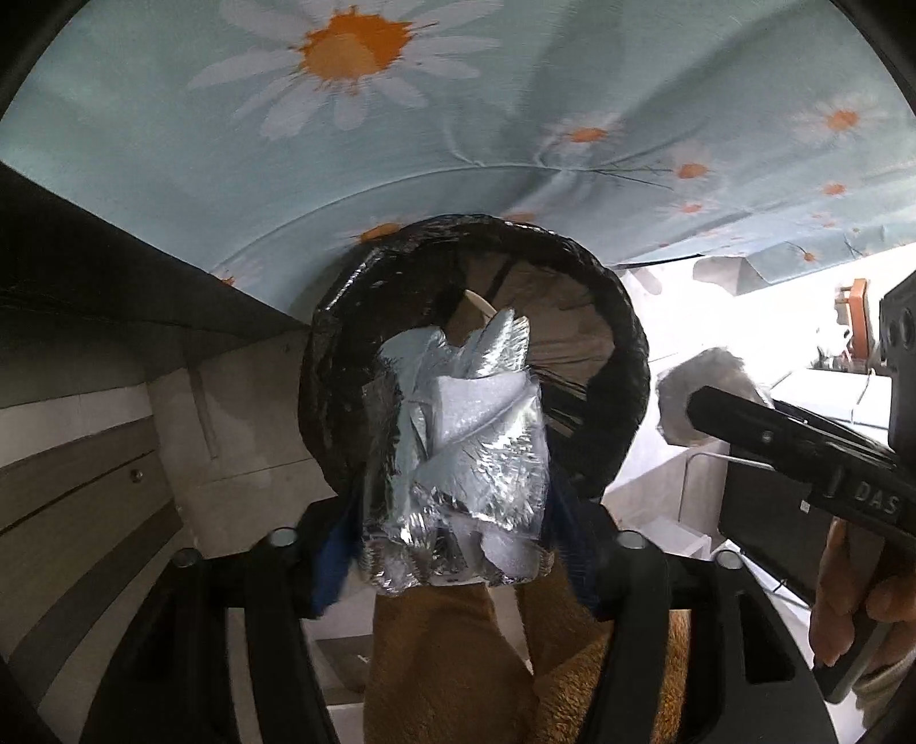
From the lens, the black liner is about 27.1 cm away.
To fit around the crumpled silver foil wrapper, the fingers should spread 4.9 cm.
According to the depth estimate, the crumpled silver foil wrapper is 8.1 cm from the camera.
